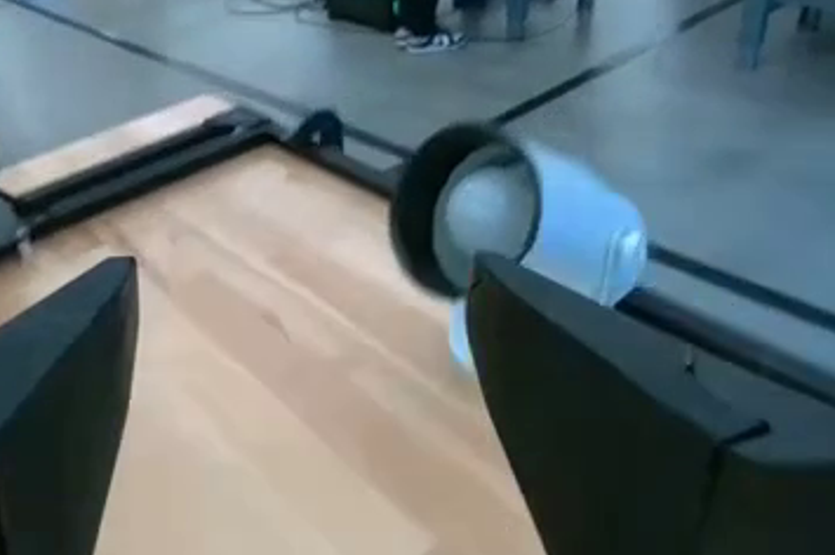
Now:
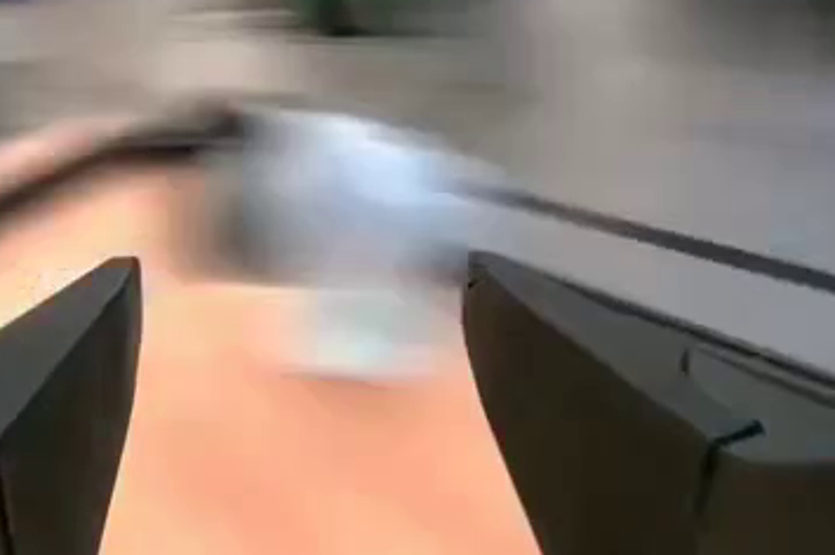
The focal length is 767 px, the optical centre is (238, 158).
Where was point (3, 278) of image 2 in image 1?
[146, 252]
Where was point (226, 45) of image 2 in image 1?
[261, 22]
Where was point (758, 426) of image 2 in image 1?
on the gripper
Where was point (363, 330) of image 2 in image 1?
hidden
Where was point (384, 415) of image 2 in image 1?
hidden
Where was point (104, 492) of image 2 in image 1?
on the gripper
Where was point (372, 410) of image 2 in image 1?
hidden
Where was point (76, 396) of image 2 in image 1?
on the gripper
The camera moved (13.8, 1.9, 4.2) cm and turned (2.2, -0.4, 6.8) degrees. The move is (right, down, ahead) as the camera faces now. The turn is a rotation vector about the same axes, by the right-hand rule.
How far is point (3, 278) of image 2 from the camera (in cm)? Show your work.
Same point in image 1: (146, 252)
Lens distortion: small
Corrected for the turn = (146, 252) rotated by (-2.2, 0.4, -6.8) degrees = (164, 292)
Disparity in x = 164 - 3 = 161 px
Pixels from centre = 164 - 238 = -74 px
Depth = (focal length * move right - pixels from centre * move ahead) / disparity = (767 * 13.8 - (-74) * 4.2) / 161 = (10584.6 - (-310.8)) / 161 = 10895.4 / 161 = 67.7 cm
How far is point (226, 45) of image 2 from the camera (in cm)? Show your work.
Same point in image 1: (261, 22)
Lens distortion: small
Corrected for the turn = (261, 22) rotated by (-2.2, 0.4, -6.8) degrees = (252, 50)
Disparity in x = 252 - 226 = 26 px
Pixels from centre = 252 - 238 = 14 px
Depth = (focal length * move right - pixels from centre * move ahead) / disparity = (767 * 13.8 - 14 * 4.2) / 26 = (10584.6 - 58.8) / 26 = 10525.8 / 26 = 404.8 cm
